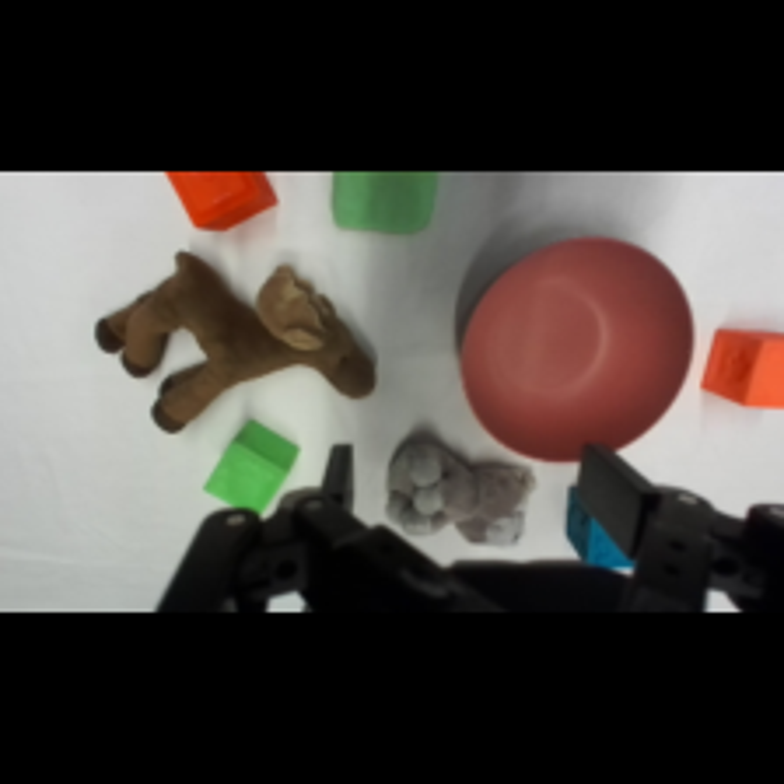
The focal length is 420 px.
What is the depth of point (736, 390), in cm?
35.8
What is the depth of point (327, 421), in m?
0.409
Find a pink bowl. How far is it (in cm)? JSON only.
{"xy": [579, 348], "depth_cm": 38.0}
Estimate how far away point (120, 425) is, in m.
0.411
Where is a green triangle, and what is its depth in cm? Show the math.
Location: (386, 201)
Edges: (334, 203), (432, 203)
Size in pixels = 432 - 334 = 98 px
Physical size ~ 7.5 cm
Distance = focal length * physical size / size in pixels = 420 * 7.5 / 98 = 32.1 cm
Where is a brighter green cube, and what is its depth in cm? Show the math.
Location: (250, 463)
Edges: (224, 450), (277, 485)
Size in pixels = sqrt((277 - 224)**2 + (485 - 450)**2) = 64 px
Physical size ~ 5.5 cm
Distance = focal length * physical size / size in pixels = 420 * 5.5 / 64 = 36.1 cm
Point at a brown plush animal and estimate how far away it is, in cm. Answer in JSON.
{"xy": [236, 337], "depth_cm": 33.4}
